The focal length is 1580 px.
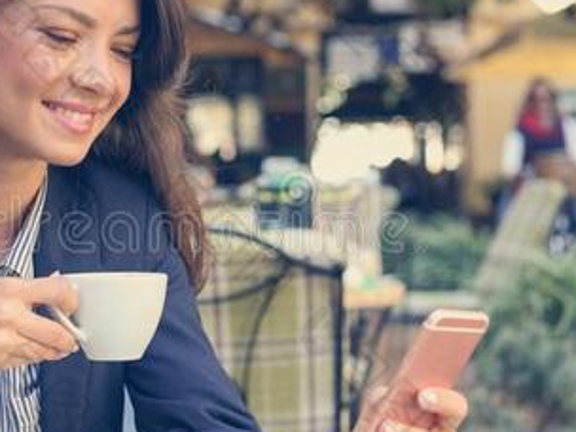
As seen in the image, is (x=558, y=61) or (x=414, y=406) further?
(x=558, y=61)

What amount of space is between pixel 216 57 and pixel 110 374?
14875 millimetres

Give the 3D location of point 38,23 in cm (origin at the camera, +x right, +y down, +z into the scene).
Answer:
(-33, -26, 209)

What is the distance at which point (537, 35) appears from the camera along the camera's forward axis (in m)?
15.8

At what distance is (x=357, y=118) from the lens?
75.9 feet

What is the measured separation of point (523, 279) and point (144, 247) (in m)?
4.01

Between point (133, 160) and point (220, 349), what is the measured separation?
5.32 ft

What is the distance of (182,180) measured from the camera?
244 cm

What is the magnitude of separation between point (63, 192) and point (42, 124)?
264mm

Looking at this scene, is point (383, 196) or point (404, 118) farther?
point (404, 118)

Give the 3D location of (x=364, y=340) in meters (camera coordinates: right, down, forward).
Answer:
(0.27, 0.44, 5.68)

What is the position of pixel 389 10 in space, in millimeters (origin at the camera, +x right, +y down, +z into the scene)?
(1382, -2807, 21651)

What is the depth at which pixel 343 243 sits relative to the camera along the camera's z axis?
5.58 metres

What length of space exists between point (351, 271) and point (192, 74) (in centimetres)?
279

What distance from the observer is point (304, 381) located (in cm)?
404

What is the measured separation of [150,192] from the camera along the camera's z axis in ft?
7.98

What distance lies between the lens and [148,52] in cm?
231

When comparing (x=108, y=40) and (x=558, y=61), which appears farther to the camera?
(x=558, y=61)

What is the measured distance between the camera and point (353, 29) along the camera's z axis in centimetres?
2039

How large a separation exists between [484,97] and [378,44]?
5.62 m

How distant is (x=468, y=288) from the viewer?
8.47 meters

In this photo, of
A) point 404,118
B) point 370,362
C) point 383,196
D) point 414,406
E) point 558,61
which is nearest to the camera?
point 414,406

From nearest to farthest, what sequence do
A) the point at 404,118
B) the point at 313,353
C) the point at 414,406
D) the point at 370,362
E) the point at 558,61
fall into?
the point at 414,406
the point at 313,353
the point at 370,362
the point at 558,61
the point at 404,118
